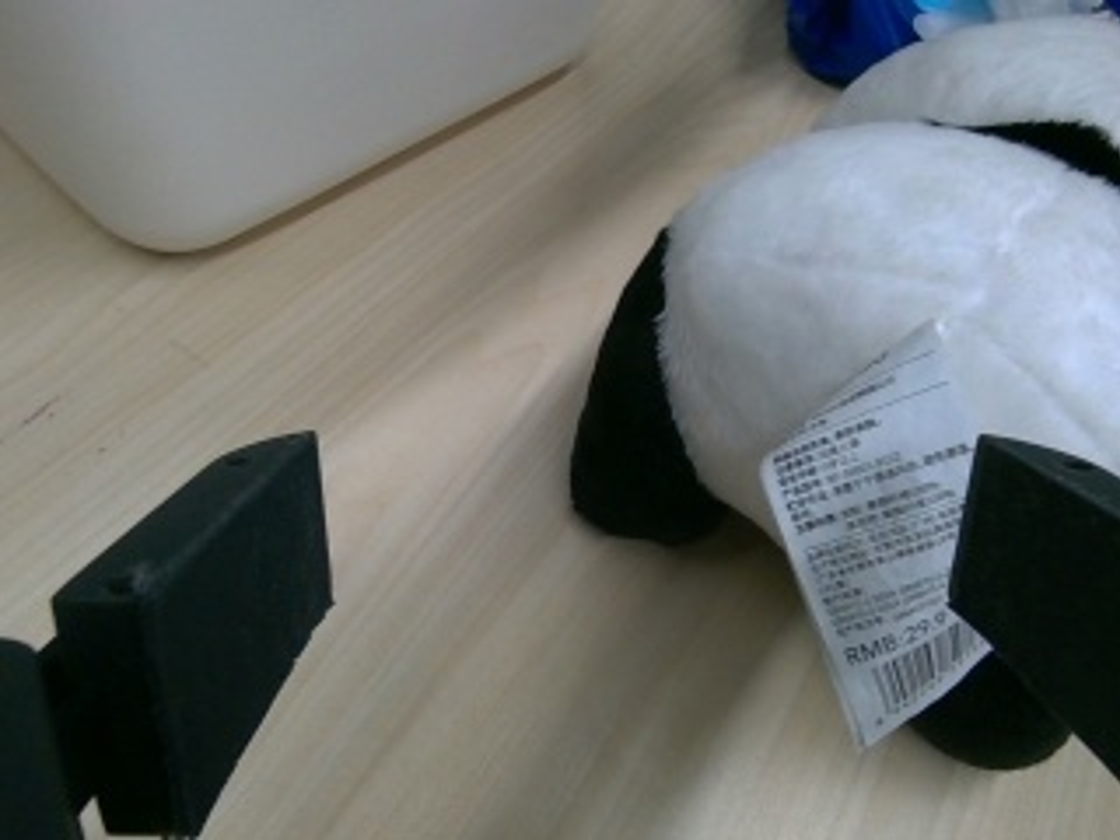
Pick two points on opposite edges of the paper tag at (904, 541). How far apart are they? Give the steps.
Physical span ~ 5.4 cm
Edges: (848, 386), (955, 682)
Span in the image = sqrt((955 - 848)**2 + (682 - 386)**2) = 315 px
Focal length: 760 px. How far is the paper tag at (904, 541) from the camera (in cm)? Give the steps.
Depth = focal length * physical span / span in the image = 760 * 5.4 / 315 = 13.0 cm
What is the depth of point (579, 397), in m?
0.262
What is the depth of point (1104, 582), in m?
0.073
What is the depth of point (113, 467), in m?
0.229
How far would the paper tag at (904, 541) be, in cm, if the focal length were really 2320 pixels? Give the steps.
Depth = focal length * physical span / span in the image = 2320 * 5.4 / 315 = 39.8 cm
